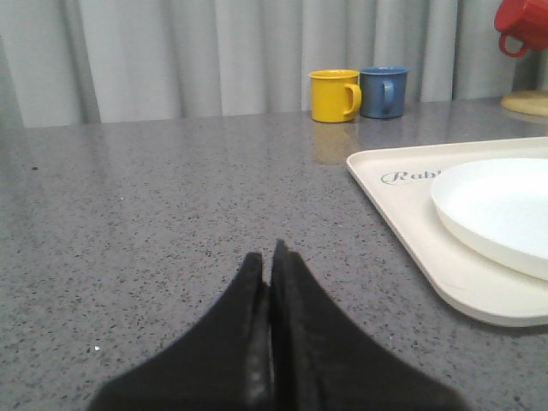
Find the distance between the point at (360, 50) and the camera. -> 0.704 meters
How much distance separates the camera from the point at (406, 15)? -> 0.679 meters
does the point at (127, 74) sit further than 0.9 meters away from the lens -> No
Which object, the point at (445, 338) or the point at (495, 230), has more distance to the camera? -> The point at (495, 230)
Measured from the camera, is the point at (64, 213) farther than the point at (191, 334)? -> Yes
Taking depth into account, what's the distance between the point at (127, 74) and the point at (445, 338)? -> 0.598 meters
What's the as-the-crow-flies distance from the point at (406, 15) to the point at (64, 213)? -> 0.582 meters
